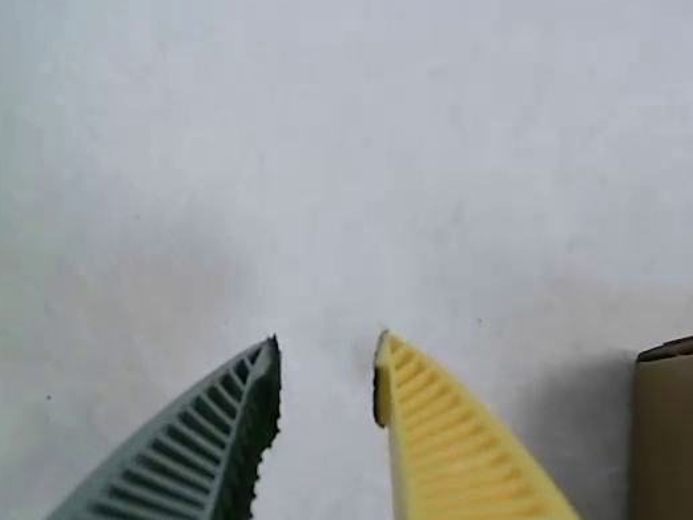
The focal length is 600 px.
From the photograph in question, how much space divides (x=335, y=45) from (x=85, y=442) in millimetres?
154

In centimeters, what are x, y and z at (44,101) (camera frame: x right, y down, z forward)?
(-9.9, -5.2, 19.3)

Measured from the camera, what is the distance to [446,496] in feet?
0.309

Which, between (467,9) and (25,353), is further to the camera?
(467,9)

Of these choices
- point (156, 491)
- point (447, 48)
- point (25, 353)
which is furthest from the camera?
point (447, 48)

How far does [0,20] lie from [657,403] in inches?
9.65

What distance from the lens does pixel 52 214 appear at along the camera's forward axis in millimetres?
185

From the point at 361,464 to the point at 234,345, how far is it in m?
0.053

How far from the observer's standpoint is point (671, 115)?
0.230 meters

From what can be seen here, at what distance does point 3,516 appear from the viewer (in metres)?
0.164

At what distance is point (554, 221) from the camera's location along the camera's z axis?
0.212 meters

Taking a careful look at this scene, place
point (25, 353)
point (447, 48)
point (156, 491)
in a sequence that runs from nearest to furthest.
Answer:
point (156, 491) < point (25, 353) < point (447, 48)

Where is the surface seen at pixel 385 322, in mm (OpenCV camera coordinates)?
(12, 20, 194)

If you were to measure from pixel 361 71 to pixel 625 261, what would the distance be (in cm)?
11.4

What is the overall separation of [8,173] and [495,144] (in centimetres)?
16.3

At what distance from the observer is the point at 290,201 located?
199 mm

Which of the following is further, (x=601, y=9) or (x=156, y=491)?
(x=601, y=9)

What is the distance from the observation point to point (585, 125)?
0.223 m

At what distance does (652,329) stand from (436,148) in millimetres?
95

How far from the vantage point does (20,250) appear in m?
0.181

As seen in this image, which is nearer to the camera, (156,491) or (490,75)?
(156,491)

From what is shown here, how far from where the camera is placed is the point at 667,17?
241 mm

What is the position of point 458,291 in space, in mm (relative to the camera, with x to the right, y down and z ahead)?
(37, 11, 201)
